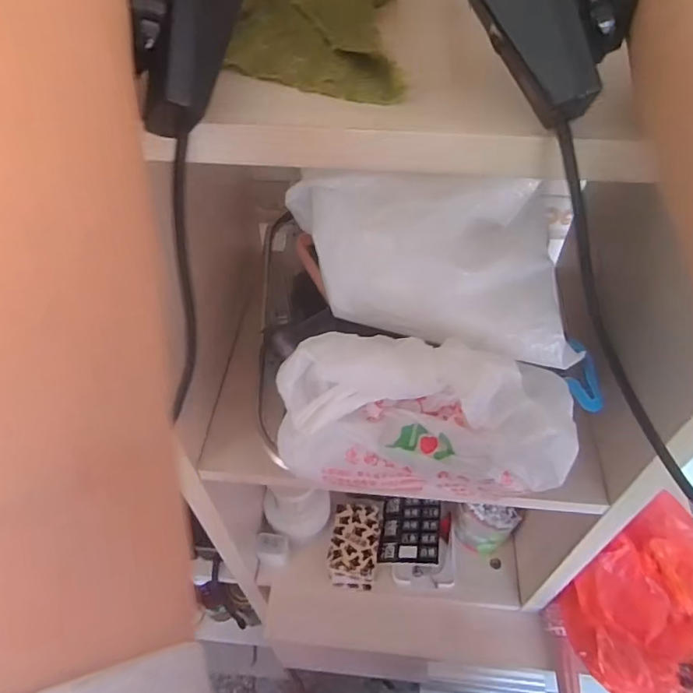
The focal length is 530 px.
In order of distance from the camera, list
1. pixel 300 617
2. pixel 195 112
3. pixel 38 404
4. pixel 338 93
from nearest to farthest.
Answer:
pixel 38 404
pixel 195 112
pixel 338 93
pixel 300 617

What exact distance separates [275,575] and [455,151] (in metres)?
0.63

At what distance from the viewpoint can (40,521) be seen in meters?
0.12

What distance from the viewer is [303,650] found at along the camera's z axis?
726 millimetres

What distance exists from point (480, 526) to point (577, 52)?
607 millimetres

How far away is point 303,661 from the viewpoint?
732 mm

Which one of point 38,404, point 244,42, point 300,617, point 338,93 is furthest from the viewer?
point 300,617

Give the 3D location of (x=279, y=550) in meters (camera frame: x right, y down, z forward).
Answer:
(-0.086, 0.264, 0.687)

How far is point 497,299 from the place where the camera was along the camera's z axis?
326mm

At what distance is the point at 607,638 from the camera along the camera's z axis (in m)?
0.56

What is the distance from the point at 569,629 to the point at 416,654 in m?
0.21

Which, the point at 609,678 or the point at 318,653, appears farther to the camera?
the point at 318,653

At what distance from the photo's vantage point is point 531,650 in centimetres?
65.0

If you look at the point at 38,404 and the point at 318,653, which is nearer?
the point at 38,404

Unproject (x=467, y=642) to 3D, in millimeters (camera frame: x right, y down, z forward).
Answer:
(158, 388, 692)

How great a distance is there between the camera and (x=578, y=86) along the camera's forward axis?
18.1 centimetres

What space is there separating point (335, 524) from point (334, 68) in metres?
0.61

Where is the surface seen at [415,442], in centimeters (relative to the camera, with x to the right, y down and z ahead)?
(4.4, 6.1, 33.7)

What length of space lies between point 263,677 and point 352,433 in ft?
3.92

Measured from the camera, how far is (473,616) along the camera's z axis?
2.262 ft

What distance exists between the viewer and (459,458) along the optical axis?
328mm

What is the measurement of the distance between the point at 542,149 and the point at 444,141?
4.1 cm

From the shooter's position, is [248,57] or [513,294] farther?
[513,294]
